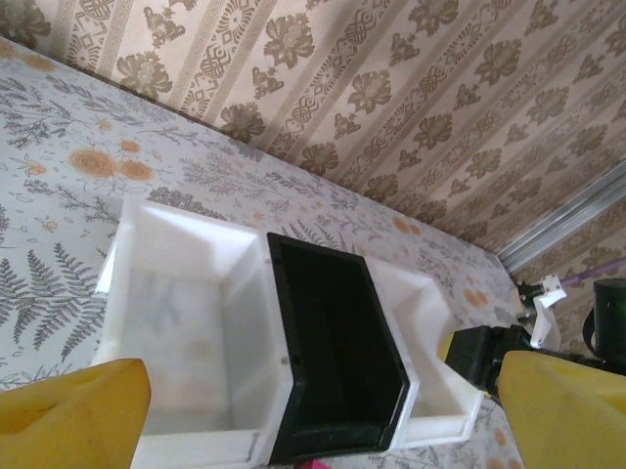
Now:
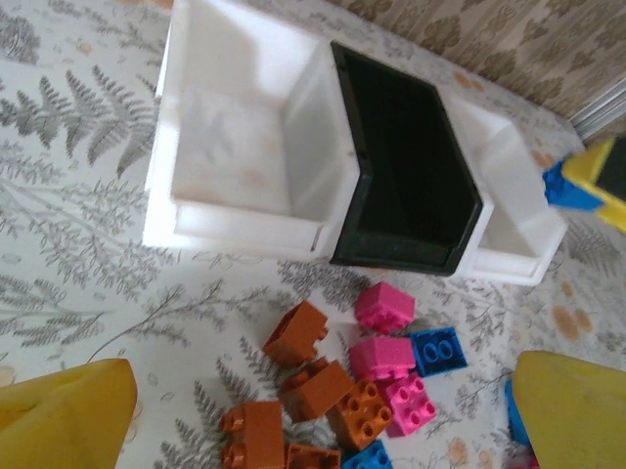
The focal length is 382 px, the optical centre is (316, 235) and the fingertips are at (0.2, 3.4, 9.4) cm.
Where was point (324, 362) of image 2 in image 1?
out of view
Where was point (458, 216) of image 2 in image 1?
[388, 392]
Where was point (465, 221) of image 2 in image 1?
[394, 401]
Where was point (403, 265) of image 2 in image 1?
[338, 452]
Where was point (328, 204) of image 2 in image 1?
[263, 412]
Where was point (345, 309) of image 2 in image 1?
out of view
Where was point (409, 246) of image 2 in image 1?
[343, 433]
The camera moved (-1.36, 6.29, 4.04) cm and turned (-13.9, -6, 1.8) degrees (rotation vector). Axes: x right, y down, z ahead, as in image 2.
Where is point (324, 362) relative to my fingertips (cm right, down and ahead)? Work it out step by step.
In image 1: out of view, so can't triangulate
Estimated depth: about 22.6 cm
Right of the camera = (x - centre x) * depth / focal length = (324 - 316) * 22.6 / 382 = 0.5 cm
Down from the camera = (y - centre y) * depth / focal length = (362 - 235) * 22.6 / 382 = 7.5 cm
From the fingertips = (right, down, depth) - fingertips = (0.5, 7.5, 22.6) - (0.2, 3.4, 9.4) = (0.3, 4.1, 13.2) cm
Between the fingers? no
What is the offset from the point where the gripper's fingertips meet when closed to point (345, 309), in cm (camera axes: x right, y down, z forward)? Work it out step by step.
In image 1: out of view, so can't triangulate
Estimated depth: about 28.8 cm
Right of the camera = (x - centre x) * depth / focal length = (345 - 316) * 28.8 / 382 = 2.2 cm
Down from the camera = (y - centre y) * depth / focal length = (309 - 235) * 28.8 / 382 = 5.6 cm
From the fingertips = (right, down, depth) - fingertips = (2.2, 5.6, 28.8) - (0.2, 3.4, 9.4) = (2.0, 2.2, 19.4) cm
Between the fingers? no
